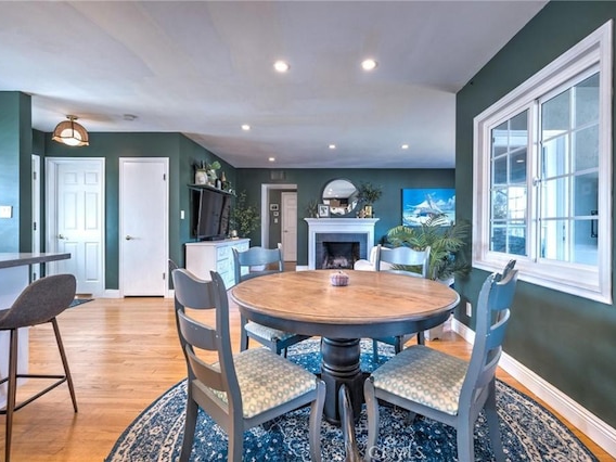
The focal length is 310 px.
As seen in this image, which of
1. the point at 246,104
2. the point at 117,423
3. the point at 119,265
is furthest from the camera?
the point at 119,265

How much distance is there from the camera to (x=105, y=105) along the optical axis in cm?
353

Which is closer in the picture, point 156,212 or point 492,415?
point 492,415

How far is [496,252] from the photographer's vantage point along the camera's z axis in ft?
8.48

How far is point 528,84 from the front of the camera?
2030mm

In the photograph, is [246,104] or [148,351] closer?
[148,351]

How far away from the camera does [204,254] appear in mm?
4691

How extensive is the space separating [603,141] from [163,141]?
481cm

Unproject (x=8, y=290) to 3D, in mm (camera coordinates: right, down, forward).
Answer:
(-1754, 346, 1885)

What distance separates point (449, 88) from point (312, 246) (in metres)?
4.63

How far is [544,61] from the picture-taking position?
188 cm

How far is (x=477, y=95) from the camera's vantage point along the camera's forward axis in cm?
274

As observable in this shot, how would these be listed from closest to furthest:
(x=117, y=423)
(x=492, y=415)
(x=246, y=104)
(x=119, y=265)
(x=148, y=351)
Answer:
(x=492, y=415), (x=117, y=423), (x=148, y=351), (x=246, y=104), (x=119, y=265)

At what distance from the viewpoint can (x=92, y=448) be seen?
1557 millimetres

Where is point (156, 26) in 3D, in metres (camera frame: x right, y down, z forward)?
(-0.99, -1.34, 2.08)

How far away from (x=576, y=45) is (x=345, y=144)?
373 centimetres

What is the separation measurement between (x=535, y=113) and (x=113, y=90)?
3647 millimetres

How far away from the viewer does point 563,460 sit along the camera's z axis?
139 centimetres

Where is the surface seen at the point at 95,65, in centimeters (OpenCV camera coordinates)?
(-174, -136, 262)

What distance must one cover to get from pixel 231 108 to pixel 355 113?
144cm

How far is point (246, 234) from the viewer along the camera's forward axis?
7538 mm

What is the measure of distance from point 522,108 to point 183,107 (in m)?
3.29

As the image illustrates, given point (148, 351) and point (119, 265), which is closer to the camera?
point (148, 351)
